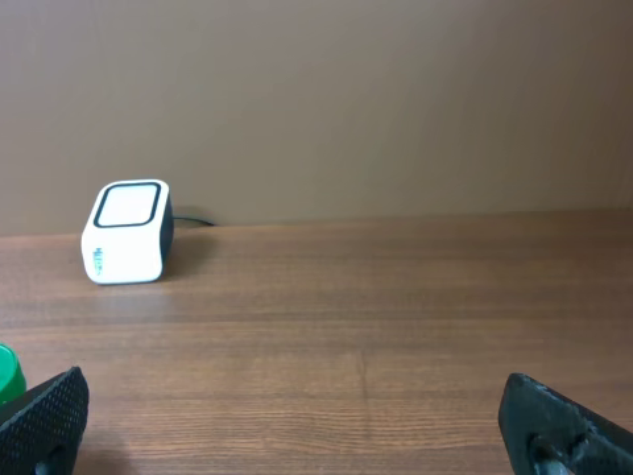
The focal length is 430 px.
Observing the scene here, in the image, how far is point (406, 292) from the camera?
46.9cm

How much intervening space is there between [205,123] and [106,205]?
0.167m

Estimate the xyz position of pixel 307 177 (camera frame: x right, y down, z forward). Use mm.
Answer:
(-13, -86, 612)

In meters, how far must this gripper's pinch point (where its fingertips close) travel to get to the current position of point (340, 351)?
0.298

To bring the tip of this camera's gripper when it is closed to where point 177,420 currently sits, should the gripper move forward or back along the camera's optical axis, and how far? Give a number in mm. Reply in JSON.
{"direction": "forward", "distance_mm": 222}

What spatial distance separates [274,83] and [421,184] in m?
0.251

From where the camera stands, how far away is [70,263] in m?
0.539

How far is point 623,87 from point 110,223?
0.683m

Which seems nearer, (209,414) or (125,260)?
(209,414)

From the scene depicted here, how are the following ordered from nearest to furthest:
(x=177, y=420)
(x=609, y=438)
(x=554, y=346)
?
(x=609, y=438) < (x=177, y=420) < (x=554, y=346)

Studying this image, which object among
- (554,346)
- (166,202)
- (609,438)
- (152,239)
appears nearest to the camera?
(609,438)

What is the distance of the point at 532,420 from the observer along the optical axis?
0.279 feet

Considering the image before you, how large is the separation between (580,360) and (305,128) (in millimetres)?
406

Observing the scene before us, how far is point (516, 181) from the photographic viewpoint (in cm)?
63.6

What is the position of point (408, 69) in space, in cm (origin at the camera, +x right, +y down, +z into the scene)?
(11.8, -21.7, 55.7)

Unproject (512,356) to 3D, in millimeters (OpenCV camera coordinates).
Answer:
(169, 103, 377)

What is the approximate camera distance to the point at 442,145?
0.605 metres

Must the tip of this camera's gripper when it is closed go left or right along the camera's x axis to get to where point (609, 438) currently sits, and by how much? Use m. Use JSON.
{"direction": "right", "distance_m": 0.050}

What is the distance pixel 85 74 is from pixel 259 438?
1.608 feet

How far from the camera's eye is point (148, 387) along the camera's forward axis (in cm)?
34.7

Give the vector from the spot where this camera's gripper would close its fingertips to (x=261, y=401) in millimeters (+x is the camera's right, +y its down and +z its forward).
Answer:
(-38, 94, 238)

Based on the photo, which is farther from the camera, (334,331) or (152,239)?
(152,239)

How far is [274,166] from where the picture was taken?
0.602m

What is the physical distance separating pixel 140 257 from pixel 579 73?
604 millimetres

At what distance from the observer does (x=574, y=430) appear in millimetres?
73

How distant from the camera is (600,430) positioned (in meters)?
0.070
